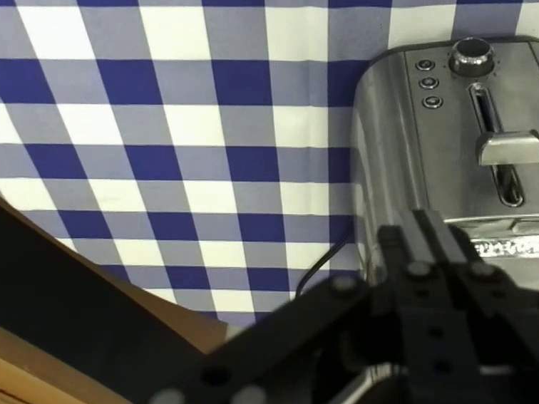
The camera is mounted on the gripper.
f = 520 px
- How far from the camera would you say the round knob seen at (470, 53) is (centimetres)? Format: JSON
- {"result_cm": 32.7}
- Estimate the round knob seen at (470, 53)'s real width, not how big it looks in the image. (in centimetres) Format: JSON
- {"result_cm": 2.6}
